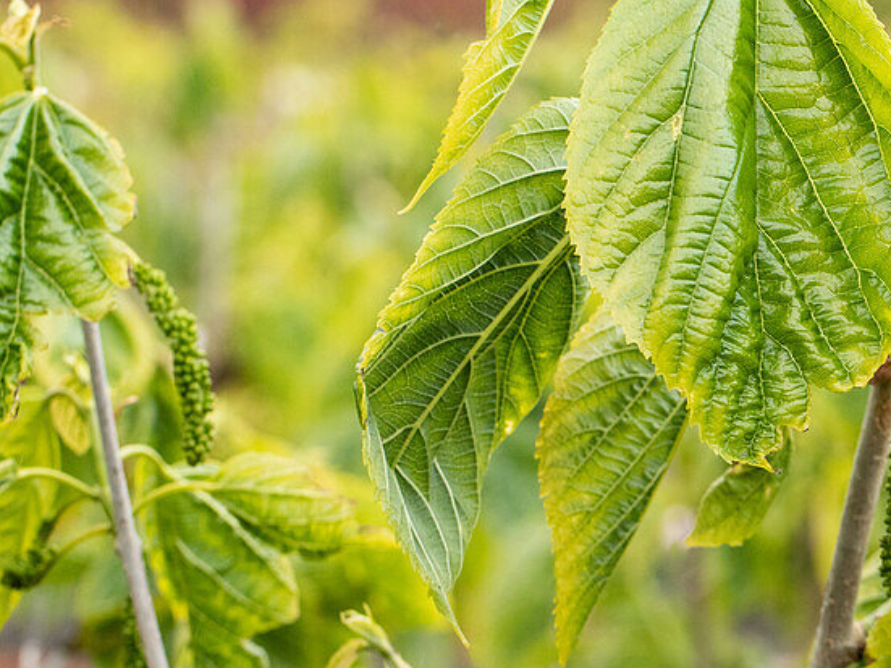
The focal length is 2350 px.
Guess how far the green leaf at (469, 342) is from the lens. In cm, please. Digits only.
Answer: 68.3
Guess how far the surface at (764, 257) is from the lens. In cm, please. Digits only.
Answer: 62.9
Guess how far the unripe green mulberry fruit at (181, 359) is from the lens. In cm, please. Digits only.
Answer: 76.0
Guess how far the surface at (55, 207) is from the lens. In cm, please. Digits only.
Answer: 72.3
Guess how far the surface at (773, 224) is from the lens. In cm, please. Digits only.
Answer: 63.1
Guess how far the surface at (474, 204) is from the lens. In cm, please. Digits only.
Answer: 66.3
